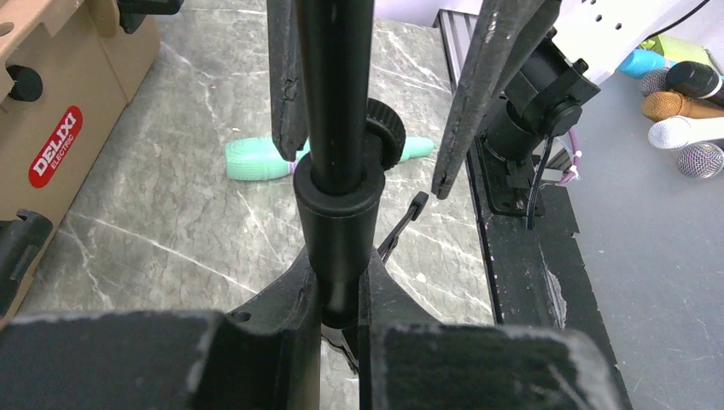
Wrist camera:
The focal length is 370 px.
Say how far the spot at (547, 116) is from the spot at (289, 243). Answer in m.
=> 0.291 m
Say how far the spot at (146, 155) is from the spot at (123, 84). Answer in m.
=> 0.078 m
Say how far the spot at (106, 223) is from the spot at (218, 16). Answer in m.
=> 0.331 m
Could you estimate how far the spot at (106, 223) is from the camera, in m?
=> 0.341 m
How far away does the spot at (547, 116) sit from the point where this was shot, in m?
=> 0.373 m
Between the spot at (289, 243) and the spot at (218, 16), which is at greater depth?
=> The spot at (218, 16)
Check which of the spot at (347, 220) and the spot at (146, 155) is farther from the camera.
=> The spot at (146, 155)
